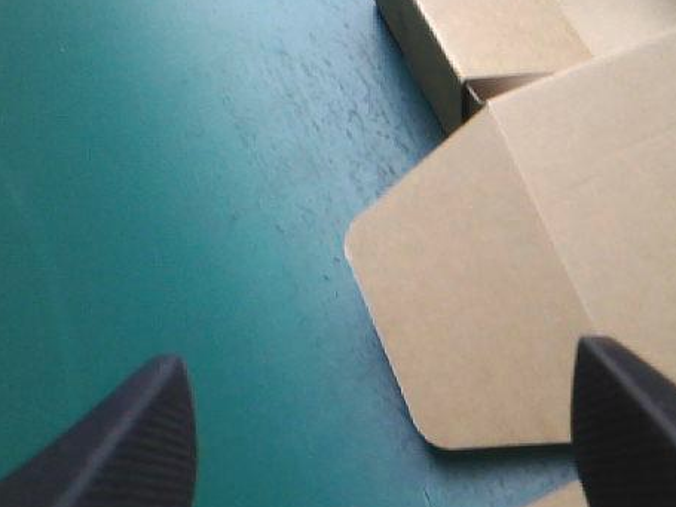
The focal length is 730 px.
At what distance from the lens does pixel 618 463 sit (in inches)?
3.96

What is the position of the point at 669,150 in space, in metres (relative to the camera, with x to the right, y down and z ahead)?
(0.138, -0.043, 0.300)

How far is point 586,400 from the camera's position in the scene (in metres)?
0.112

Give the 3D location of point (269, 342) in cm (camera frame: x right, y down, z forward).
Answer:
(-4.0, 5.3, 44.1)

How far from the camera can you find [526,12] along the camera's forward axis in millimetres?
413

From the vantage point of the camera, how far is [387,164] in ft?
1.574

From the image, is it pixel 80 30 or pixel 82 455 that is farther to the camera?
pixel 80 30

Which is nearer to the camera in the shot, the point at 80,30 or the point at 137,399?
the point at 137,399

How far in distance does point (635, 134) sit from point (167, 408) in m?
0.259

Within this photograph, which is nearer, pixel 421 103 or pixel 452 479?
pixel 452 479

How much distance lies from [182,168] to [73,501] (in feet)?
1.462

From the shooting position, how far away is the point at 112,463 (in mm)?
91

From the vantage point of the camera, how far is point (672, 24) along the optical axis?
18.95 inches

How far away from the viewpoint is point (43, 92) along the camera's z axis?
0.570m

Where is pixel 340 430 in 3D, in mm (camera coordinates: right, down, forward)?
(2, 96, 410)

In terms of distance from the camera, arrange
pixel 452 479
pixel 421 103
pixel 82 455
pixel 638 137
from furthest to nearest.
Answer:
1. pixel 421 103
2. pixel 452 479
3. pixel 638 137
4. pixel 82 455

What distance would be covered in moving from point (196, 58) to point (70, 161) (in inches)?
4.68

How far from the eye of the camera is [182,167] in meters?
0.512

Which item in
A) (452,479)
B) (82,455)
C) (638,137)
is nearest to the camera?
(82,455)

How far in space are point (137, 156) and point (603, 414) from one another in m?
0.466

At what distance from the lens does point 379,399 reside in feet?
1.353

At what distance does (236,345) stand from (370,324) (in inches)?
3.18

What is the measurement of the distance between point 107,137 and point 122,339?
16.0cm
